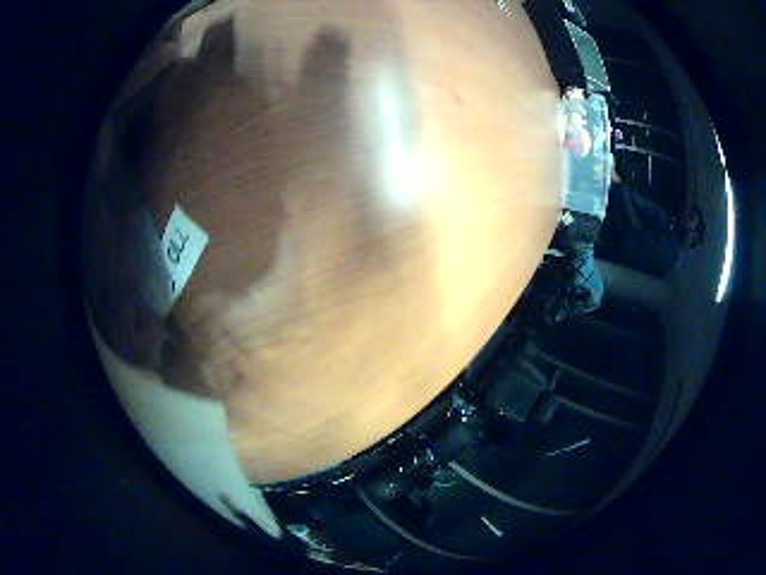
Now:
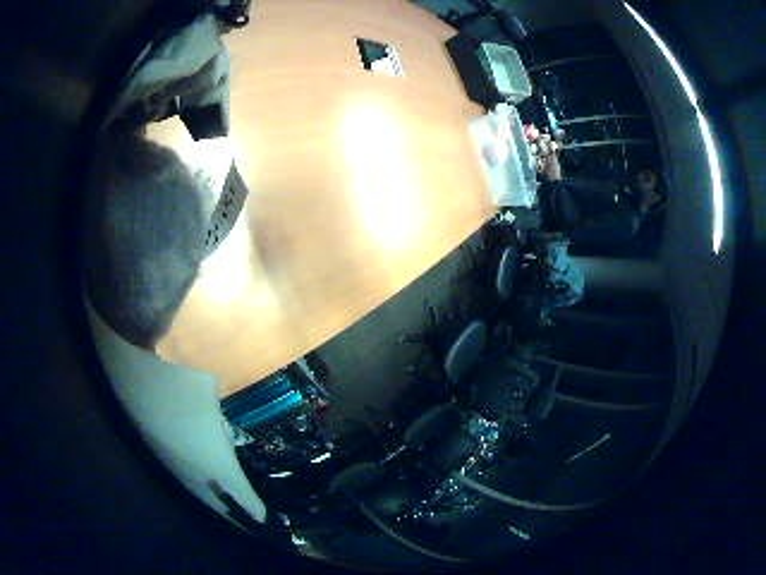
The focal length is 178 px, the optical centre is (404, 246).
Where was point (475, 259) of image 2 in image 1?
hidden
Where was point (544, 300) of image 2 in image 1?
[563, 303]
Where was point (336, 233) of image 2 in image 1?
[437, 293]
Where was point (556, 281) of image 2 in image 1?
[579, 285]
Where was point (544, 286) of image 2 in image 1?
[566, 288]
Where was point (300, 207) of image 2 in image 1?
[353, 237]
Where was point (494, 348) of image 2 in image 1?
[505, 344]
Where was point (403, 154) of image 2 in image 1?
[527, 124]
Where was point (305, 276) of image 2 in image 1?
[365, 392]
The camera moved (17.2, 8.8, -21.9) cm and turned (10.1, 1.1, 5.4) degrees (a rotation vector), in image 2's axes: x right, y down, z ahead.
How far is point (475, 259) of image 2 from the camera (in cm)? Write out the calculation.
In image 1: hidden, so can't triangulate
Depth by eye ≈ 217.2 cm
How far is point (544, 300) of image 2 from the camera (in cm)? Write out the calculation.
In image 1: (563, 303)
Lens distortion: too large to triangulate
Depth by eye ≈ 141.5 cm
